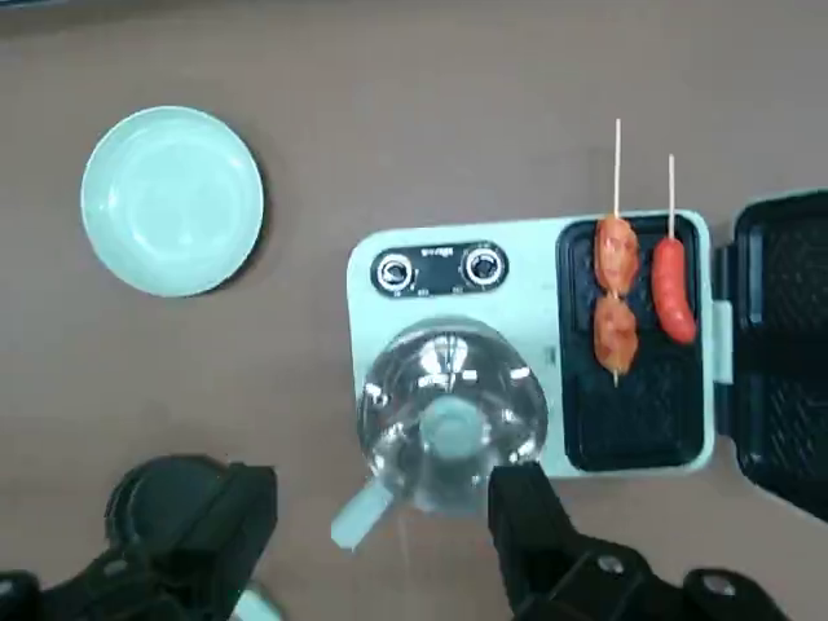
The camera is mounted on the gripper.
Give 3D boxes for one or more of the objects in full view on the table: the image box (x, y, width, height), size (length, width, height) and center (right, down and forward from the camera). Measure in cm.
1. mint green plate: [80, 106, 184, 190]; [19.6, 19.5, 1.6]; [-26.1, -11.8, 54.5] cm

